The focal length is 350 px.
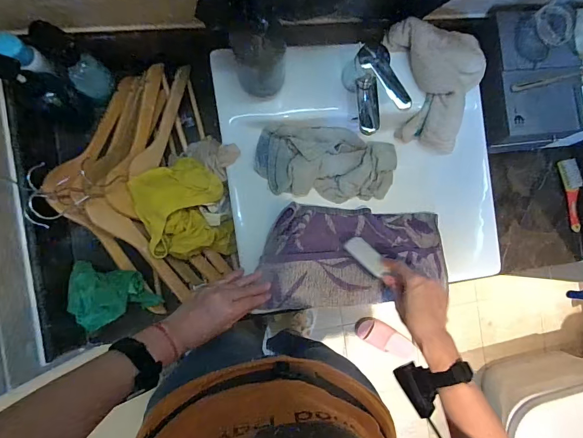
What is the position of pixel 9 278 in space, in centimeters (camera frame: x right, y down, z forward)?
(-38.6, 8.8, 54.8)

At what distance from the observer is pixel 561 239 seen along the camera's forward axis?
716 millimetres

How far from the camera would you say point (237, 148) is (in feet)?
1.898

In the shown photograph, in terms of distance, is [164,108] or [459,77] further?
[164,108]

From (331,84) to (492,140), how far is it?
328 millimetres

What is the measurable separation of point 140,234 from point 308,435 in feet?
1.449

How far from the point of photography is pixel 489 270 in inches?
23.13

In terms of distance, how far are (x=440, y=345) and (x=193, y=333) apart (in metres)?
0.329

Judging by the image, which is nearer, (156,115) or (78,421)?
(78,421)

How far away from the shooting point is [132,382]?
420 millimetres

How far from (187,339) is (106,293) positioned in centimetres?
24.7

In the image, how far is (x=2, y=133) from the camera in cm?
58.7

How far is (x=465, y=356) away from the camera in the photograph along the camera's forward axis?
1299 millimetres

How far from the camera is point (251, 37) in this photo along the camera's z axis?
48.2 cm

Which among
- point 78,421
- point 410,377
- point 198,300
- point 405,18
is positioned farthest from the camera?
point 405,18

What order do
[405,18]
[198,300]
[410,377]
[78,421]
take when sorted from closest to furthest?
[78,421] < [410,377] < [198,300] < [405,18]

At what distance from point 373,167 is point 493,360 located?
109.6cm

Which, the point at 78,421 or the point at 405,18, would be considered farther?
the point at 405,18

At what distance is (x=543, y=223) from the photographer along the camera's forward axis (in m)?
0.711

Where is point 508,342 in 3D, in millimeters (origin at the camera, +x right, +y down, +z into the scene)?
(881, 499, 1269)

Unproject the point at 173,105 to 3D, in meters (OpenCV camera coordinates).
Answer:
(-0.199, -0.195, 0.677)

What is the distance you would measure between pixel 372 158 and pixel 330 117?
103 millimetres

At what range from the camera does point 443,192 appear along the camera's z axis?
0.641 metres
